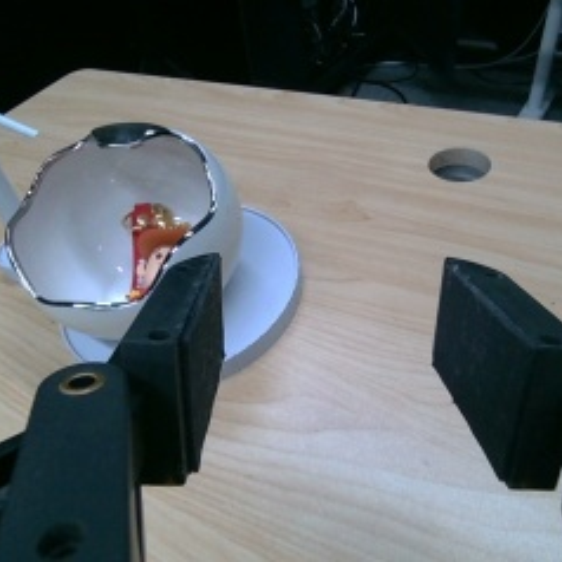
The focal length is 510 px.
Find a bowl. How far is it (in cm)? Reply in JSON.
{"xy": [133, 206], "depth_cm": 36.8}
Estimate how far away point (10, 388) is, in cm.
32.9
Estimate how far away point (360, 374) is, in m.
0.30
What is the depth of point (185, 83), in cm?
61.6
